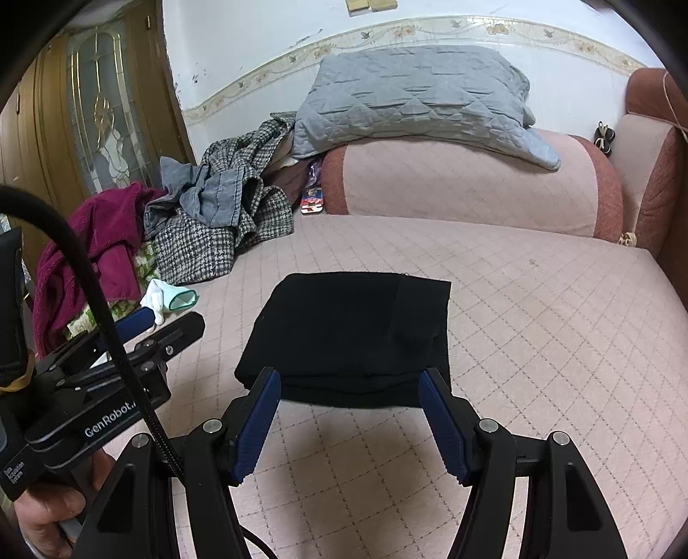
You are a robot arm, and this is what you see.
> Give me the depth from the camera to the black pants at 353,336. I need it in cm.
24.6 cm
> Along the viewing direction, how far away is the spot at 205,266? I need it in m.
0.478 m
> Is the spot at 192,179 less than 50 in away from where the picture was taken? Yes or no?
yes
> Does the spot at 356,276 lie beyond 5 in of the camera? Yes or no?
yes
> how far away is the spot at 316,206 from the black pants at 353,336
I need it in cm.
53.3 cm
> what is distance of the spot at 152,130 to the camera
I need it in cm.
78.8 cm
